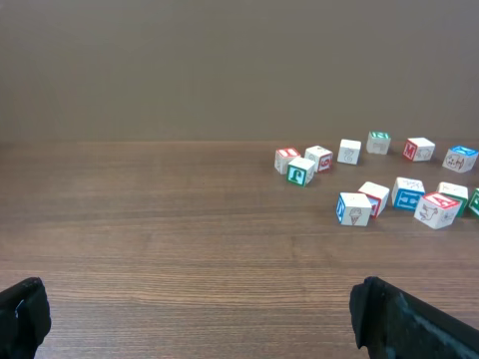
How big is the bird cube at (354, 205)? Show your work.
Actual span ≈ 3.7 cm
Edges: (353, 224), (355, 193)
Span in the image = sqrt((355 - 353)^2 + (224 - 193)^2) = 31 px
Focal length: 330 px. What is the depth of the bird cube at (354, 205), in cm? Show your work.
Depth = focal length * actual span / span in the image = 330 * 3.7 / 31 = 39.4 cm
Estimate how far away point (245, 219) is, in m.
0.405
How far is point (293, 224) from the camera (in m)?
0.393
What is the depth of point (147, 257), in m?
0.351
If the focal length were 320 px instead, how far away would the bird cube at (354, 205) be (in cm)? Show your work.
Depth = focal length * actual span / span in the image = 320 * 3.7 / 31 = 38.2 cm
